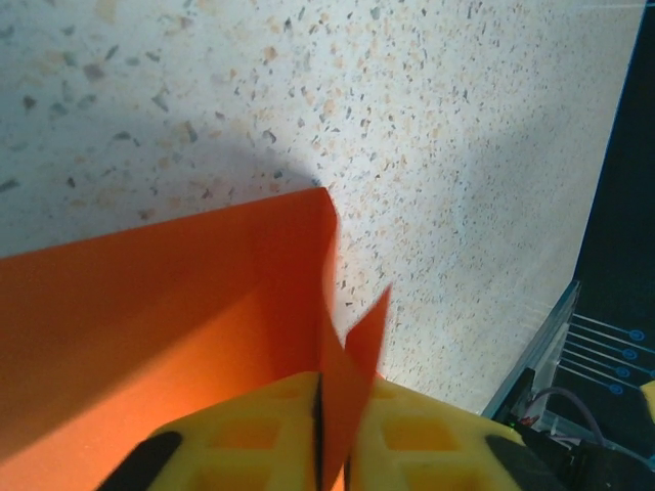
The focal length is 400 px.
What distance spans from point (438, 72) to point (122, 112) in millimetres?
120

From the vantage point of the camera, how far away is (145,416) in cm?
9.4

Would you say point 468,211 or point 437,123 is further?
point 468,211

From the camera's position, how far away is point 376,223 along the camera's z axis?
0.491ft

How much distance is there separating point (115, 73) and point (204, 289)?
5.0cm

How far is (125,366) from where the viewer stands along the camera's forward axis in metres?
0.09

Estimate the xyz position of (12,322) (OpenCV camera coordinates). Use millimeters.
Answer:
(-56, 14, 70)

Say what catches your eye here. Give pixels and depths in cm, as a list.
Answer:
- paper plane [155,339]: 9.1 cm

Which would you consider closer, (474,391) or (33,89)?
(33,89)

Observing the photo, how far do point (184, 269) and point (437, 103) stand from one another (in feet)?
0.39

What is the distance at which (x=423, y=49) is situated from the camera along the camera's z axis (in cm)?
14.1

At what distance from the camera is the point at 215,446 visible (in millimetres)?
62

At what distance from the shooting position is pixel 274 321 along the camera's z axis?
0.12 m

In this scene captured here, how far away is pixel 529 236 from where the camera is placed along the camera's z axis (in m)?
0.32

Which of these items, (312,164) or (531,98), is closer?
(312,164)

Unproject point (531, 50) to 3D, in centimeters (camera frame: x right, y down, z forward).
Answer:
(11.2, -10.6, 21.6)

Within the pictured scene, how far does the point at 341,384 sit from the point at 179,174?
0.06 meters

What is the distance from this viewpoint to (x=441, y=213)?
188 millimetres
